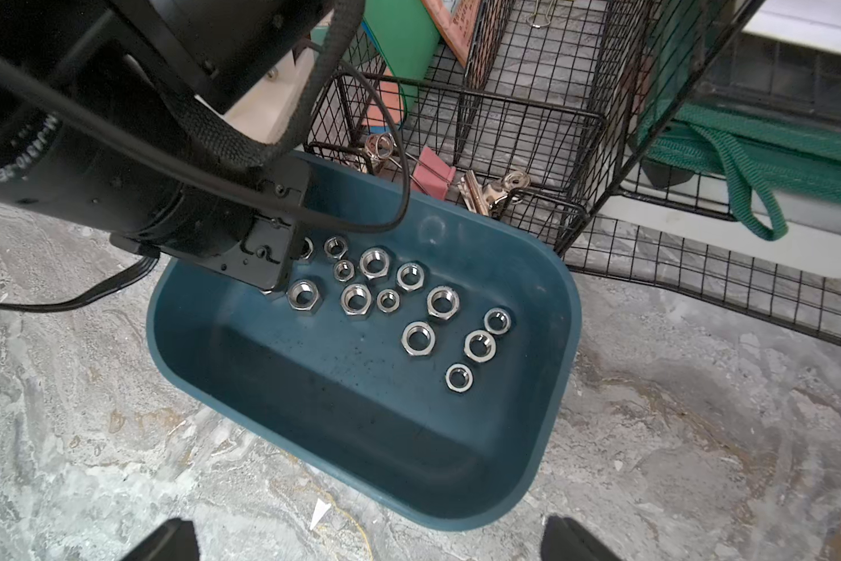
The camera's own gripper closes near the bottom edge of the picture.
<question>How much approach distance remains between the fingertips and the clips @ [433, 169]?
A. 256 mm
B. 473 mm</question>
<answer>A</answer>
<question>How far are the gripper fingertips from the box @ [381, 451]?
A. 84 mm
B. 239 mm
C. 169 mm
D. 119 mm</question>
<answer>C</answer>
<question>To center the gripper on the clips @ [433, 169], go left or right?
A. left
B. right</question>
<answer>B</answer>
<question>image from the wrist: is it up or down to get on the clips @ [433, 169]
A. down
B. up</question>
<answer>B</answer>
